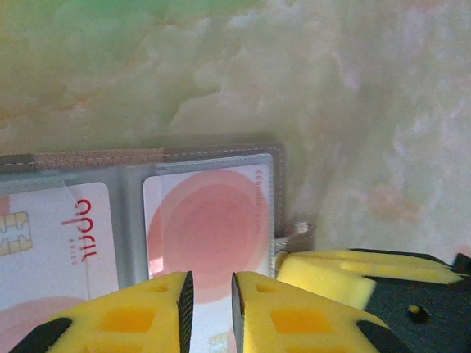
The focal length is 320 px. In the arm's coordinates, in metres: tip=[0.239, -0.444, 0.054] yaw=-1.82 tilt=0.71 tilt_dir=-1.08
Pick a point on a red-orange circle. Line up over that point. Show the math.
Red-orange circle: at (210, 226)
Where the gripper would land: (174, 244)
Offset right in the picture ≈ 0.015 m
Offset up in the picture ≈ 0.005 m
Picture right, in the arm's axes = (cos(yaw), sin(yaw)) = (cos(-1.82), sin(-1.82)) = (-0.247, -0.969)
Picture up, in the arm's axes = (-sin(yaw), cos(yaw)) = (0.969, -0.247)
Move = offset right × picture right + offset up × picture up = 0.015 × (-0.247, -0.969) + 0.005 × (0.969, -0.247) = (0.001, -0.016) m
New position = tip + move = (0.239, -0.444) + (0.001, -0.016) = (0.240, -0.460) m
Distance to move = √(0.001² + (-0.016)²) = 0.016 m
Already lined up (within 0.02 m)? 0.016 < 0.02, so yes
